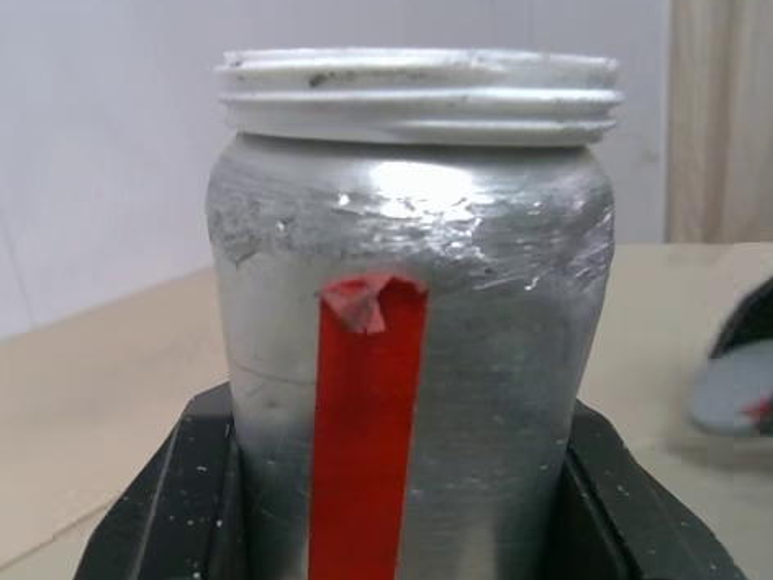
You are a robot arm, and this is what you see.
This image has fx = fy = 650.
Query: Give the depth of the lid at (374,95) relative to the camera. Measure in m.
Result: 0.056 metres from the camera.
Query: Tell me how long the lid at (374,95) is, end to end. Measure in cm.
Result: Approximately 3.8 centimetres.
